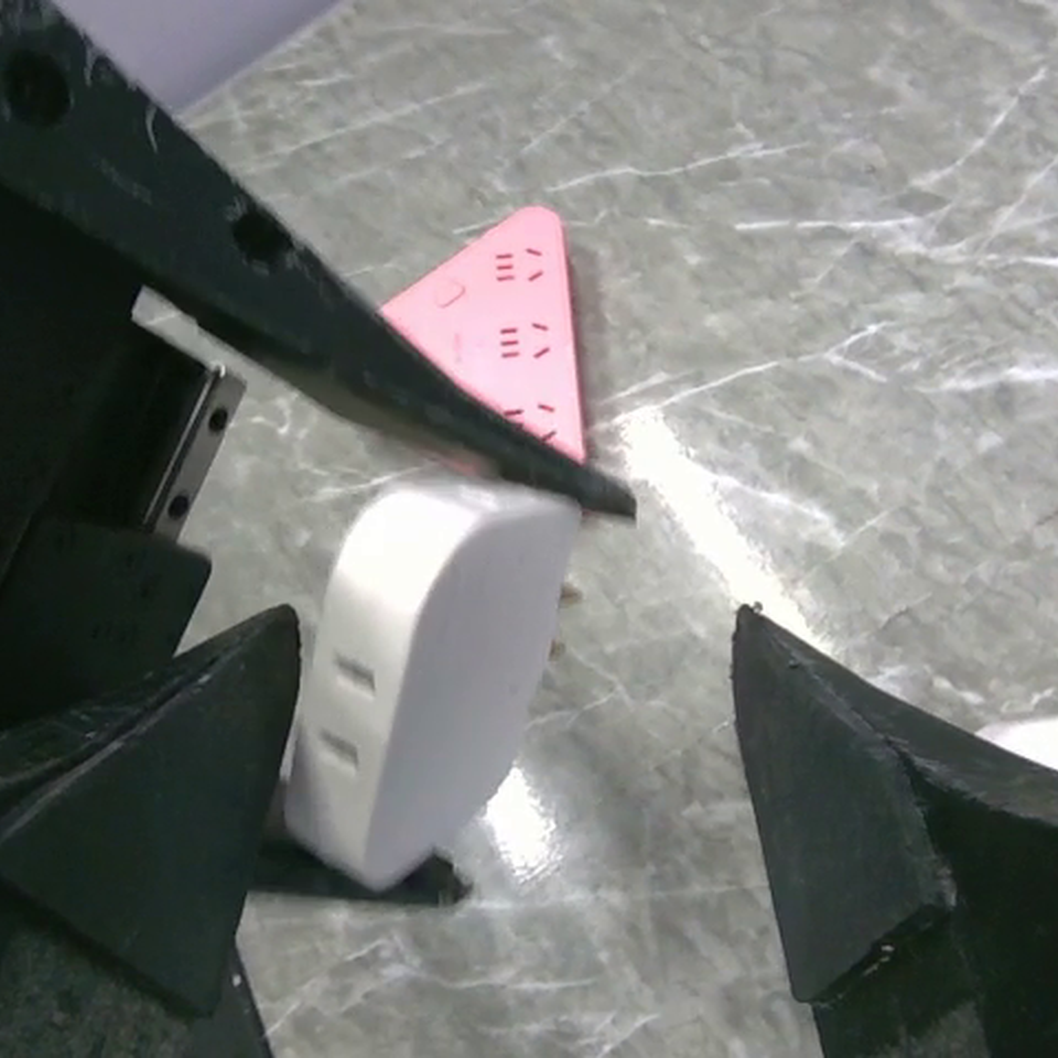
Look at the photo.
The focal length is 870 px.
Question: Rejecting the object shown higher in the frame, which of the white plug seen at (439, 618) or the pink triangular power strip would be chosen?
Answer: The white plug.

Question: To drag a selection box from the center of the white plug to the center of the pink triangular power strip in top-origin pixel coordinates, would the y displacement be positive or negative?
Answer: Negative.

